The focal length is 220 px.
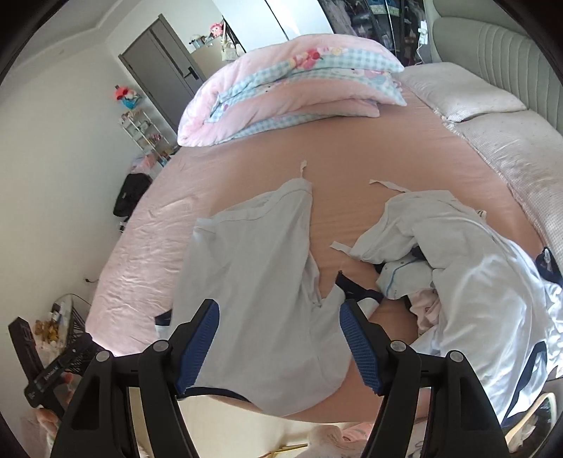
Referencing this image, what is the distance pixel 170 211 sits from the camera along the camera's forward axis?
30.58 inches

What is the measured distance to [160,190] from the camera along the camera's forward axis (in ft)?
3.209

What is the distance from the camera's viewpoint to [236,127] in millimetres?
768

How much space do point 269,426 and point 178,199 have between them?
3.055 ft

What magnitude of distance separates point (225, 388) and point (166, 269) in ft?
1.362

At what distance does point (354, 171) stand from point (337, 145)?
0.476ft

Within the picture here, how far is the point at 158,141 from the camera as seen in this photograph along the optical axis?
2.253 meters

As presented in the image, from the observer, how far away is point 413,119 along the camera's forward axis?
51.5 cm

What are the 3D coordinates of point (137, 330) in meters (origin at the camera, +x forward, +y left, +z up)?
(0.465, 0.391, -0.235)

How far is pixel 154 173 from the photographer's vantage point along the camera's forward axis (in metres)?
2.047

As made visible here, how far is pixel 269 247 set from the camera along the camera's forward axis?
40.7 centimetres

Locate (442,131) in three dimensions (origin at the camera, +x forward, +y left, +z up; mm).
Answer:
(439, -470, 330)

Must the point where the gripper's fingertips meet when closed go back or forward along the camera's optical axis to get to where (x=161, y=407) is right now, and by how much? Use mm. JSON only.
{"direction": "back", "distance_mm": 86}

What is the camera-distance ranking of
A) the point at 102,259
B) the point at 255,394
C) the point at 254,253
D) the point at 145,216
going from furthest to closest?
the point at 102,259
the point at 145,216
the point at 254,253
the point at 255,394

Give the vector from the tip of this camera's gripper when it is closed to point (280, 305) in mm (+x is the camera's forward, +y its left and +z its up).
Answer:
(188, 1, -55)

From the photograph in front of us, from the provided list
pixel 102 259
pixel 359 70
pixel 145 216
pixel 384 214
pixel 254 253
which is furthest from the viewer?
pixel 102 259

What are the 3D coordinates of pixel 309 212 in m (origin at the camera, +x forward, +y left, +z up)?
(0.443, -0.058, 0.065)

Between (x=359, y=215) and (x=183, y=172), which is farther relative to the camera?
(x=183, y=172)

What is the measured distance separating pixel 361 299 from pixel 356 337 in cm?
21.7

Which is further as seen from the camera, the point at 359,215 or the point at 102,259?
the point at 102,259

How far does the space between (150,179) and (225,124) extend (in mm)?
1750

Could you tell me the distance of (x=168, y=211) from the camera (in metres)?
0.786

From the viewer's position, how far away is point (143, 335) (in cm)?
44.6

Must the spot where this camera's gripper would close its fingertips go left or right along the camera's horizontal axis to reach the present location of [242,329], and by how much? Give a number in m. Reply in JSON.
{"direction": "left", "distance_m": 0.060}

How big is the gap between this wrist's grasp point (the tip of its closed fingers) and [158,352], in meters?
0.079

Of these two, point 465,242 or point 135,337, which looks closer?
point 465,242

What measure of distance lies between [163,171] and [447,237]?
142.5 centimetres
